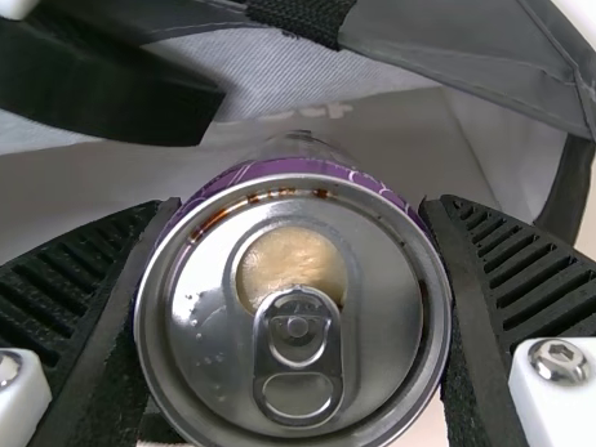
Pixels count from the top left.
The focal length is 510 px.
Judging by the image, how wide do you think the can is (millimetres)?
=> approx. 55 millimeters
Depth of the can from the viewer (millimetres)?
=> approx. 83 millimeters
